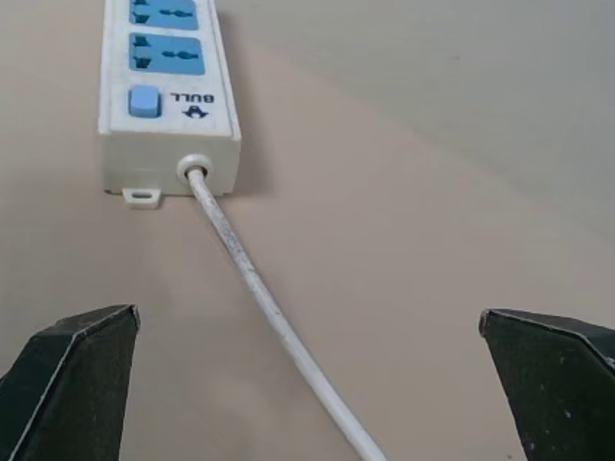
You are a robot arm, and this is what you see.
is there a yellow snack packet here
nope

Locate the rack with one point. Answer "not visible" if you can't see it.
not visible

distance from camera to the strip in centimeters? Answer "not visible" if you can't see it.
25.5 cm

